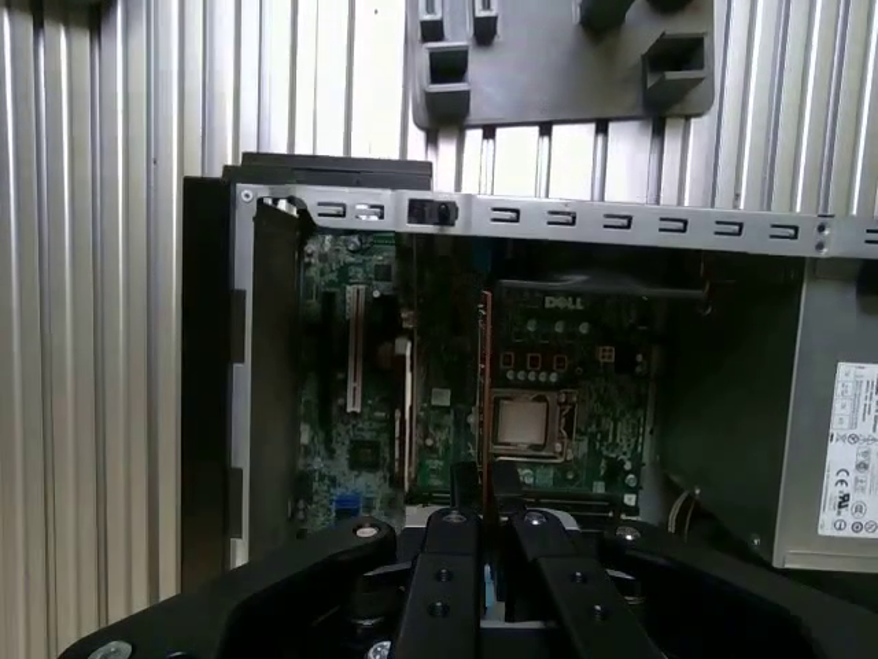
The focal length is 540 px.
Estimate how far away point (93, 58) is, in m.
0.377
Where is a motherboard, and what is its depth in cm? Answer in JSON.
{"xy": [443, 357], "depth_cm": 37.9}
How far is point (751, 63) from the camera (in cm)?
37.0
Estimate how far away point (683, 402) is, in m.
0.345
